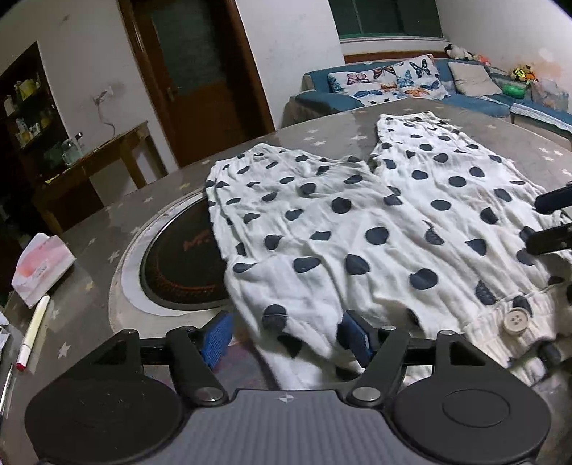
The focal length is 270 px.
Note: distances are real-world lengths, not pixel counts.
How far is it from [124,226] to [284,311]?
376mm

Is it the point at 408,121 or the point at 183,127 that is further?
the point at 183,127

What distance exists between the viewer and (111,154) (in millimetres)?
1220

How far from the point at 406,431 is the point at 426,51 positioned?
3471 mm

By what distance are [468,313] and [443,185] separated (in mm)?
161

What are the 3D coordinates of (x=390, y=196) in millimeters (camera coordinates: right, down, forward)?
(100, -36, 245)

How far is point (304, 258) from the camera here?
19.9 cm

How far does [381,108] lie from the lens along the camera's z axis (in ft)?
1.913

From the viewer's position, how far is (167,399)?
2.02 inches

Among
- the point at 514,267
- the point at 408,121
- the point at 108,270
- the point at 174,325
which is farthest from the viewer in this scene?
the point at 408,121

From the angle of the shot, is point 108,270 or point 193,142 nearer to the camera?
point 108,270

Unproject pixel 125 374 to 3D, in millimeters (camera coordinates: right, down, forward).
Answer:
(-45, 39, 58)

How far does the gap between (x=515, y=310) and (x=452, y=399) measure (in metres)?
0.117

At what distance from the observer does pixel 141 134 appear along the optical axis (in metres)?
1.576

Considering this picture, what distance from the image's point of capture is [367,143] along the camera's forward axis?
40.6cm

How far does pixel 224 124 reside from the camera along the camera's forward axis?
2.228m

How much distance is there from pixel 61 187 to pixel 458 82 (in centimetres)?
338.2

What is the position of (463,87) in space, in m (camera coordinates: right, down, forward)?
(1.742, -1.485, 1.966)

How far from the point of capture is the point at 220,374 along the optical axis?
0.508ft

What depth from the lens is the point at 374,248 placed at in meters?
0.198

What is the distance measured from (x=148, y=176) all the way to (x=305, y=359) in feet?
7.638

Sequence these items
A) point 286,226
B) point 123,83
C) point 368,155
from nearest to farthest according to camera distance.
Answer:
point 286,226 → point 368,155 → point 123,83

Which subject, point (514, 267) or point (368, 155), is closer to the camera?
point (514, 267)
